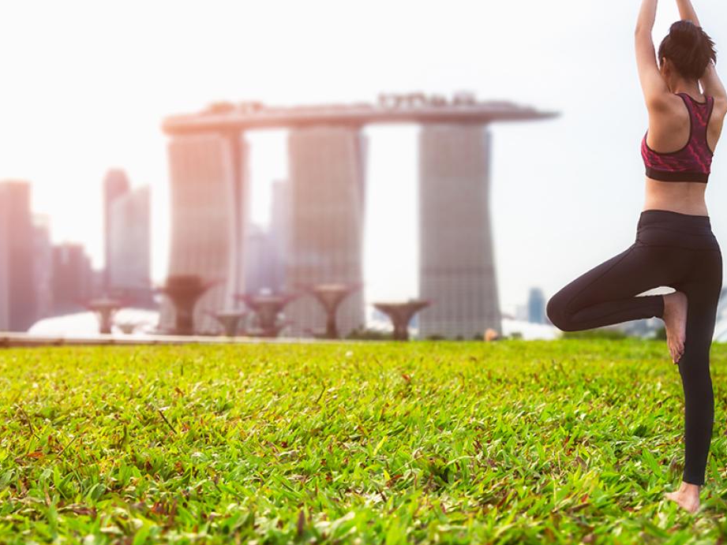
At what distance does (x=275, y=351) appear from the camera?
33.3ft

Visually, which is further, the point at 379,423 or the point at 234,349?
the point at 234,349

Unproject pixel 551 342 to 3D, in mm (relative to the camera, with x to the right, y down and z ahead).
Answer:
(2844, 1064, 13129)

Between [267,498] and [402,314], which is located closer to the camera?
[267,498]

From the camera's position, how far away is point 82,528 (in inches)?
124

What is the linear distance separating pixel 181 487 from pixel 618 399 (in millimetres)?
3313

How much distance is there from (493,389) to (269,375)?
1812mm

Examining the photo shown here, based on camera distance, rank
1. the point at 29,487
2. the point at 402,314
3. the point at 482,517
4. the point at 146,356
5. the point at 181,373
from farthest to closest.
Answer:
the point at 402,314, the point at 146,356, the point at 181,373, the point at 29,487, the point at 482,517

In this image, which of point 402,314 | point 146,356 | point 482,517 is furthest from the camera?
point 402,314

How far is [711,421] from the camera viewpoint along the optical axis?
3.46 metres

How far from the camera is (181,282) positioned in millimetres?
26548

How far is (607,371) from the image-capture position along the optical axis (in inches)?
299

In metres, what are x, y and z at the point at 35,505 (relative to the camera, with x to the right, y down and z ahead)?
(-1.35, 0.96, 3.57)

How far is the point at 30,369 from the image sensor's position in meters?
7.71

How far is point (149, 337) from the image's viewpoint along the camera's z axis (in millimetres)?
13842

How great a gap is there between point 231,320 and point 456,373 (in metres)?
21.3

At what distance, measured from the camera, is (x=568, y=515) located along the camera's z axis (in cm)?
339

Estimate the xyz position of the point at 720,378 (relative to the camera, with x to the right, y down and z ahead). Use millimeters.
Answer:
(3018, 895, 7342)

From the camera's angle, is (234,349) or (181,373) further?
(234,349)

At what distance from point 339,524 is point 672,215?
5.63 feet

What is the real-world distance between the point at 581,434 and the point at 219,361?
4.27 meters

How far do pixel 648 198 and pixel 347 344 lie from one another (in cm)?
860

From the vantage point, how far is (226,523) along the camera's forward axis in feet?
10.6
